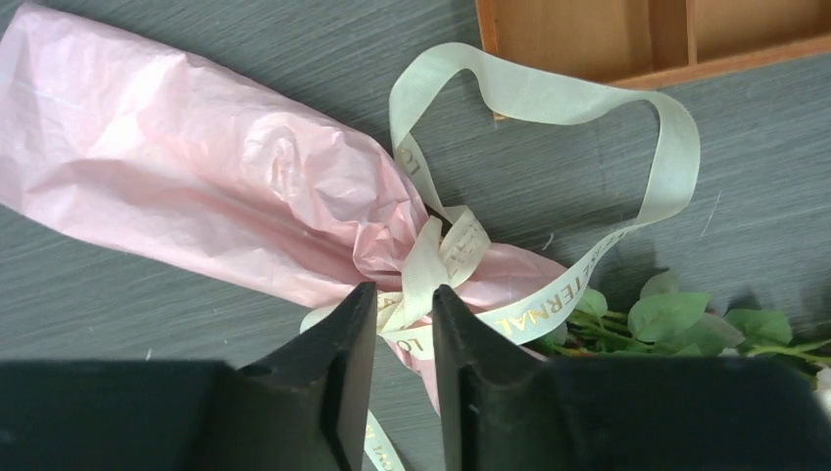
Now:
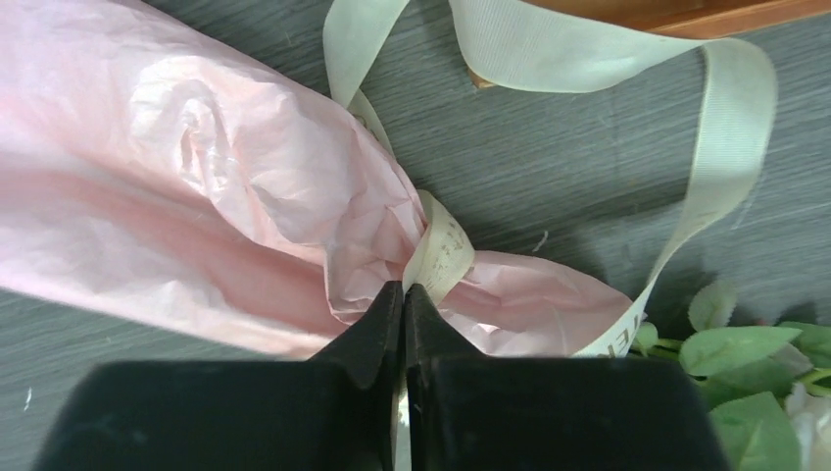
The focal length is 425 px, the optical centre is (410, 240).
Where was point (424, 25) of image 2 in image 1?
[463, 84]
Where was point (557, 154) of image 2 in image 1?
[558, 174]
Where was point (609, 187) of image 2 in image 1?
[598, 200]
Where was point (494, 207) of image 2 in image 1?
[512, 213]
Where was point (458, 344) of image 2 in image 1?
on the gripper
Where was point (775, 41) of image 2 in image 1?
[712, 96]
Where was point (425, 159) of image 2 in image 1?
[462, 176]
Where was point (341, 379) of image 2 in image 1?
on the gripper
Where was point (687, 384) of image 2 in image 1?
on the gripper
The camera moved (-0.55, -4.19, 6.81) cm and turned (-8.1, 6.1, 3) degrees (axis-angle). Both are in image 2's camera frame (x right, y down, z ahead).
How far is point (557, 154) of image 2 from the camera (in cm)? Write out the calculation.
Same point in image 1: (558, 174)
Lens distortion: small
With the camera's turn undone = (558, 174) rotated by (8.1, -6.1, -3) degrees = (508, 107)
Disparity in x = 508 − 557 = -49 px
Pixels from centre = 508 − 410 = 98 px
Depth = (focal length × move right − pixels from centre × move ahead) / disparity = (425 × (-0.55) − 98 × 6.81) / (-49) = (-233.75 − 667.38) / (-49) = -901.13 / (-49) = 18.4 cm
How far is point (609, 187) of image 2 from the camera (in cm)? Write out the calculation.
Same point in image 1: (598, 200)
Lens distortion: small
With the camera's turn undone = (598, 200) rotated by (8.1, -6.1, -3) degrees = (546, 132)
Disparity in x = 546 − 609 = -63 px
Pixels from centre = 546 − 410 = 136 px
Depth = (focal length × move right − pixels from centre × move ahead) / disparity = (425 × (-0.55) − 136 × 6.81) / (-63) = (-233.75 − 926.16) / (-63) = -1159.91 / (-63) = 18.4 cm
